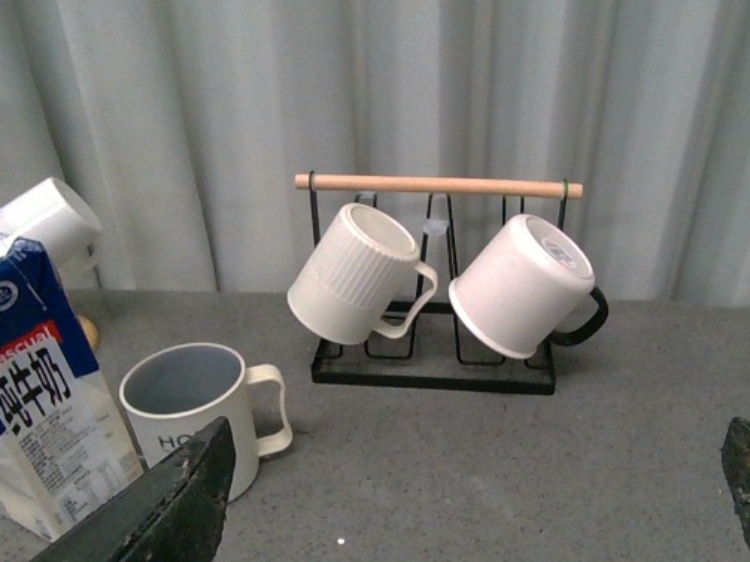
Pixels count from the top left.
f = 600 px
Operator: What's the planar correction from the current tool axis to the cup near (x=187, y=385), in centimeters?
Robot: Left by 18.3 cm, then down by 21.0 cm
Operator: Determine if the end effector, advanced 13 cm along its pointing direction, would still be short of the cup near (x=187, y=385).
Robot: Yep
